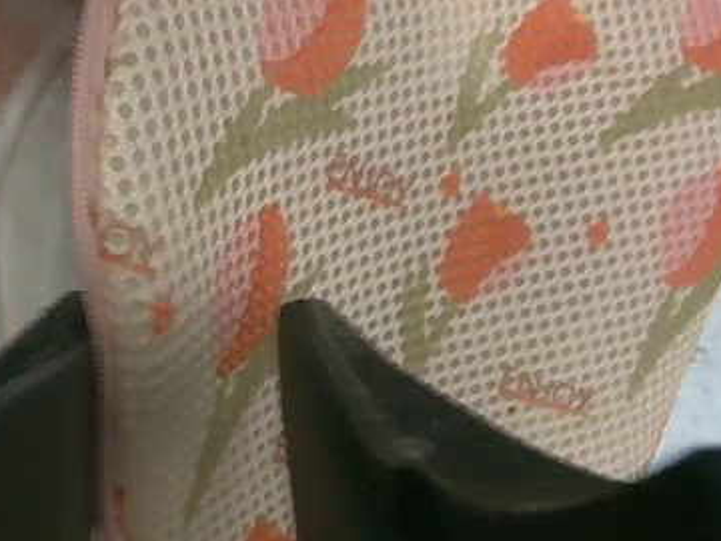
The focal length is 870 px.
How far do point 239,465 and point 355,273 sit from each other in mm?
42

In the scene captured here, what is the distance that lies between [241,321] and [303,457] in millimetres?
42

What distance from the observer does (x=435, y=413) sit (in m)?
0.10

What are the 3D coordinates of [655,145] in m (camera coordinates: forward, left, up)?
(0.193, -0.061, 0.027)

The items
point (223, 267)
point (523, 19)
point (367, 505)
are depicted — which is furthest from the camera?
point (523, 19)

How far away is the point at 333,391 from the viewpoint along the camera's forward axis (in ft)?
0.33

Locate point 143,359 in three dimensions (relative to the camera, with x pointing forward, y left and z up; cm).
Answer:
(14.1, 3.6, -1.5)

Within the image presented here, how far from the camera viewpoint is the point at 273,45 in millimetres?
150

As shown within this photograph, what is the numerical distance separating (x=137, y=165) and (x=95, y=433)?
4.2cm

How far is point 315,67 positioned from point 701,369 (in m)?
0.15

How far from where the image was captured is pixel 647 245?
196mm

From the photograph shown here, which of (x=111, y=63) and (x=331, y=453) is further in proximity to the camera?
(x=111, y=63)

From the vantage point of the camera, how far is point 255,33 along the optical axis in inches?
5.79

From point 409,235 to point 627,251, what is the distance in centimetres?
5.1

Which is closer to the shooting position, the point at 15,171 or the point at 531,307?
the point at 15,171

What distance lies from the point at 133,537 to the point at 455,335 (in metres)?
0.07

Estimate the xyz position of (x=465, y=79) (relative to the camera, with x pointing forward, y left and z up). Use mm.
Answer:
(172, -20, 37)

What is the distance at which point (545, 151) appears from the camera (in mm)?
182

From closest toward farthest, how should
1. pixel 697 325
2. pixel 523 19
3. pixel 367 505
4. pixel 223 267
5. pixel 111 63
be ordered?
pixel 367 505, pixel 111 63, pixel 223 267, pixel 523 19, pixel 697 325

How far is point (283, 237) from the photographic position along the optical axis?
0.515 ft

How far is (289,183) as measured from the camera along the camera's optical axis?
15.6 cm

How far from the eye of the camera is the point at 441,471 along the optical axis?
0.253 ft

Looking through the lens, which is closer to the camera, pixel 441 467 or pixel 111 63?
pixel 441 467
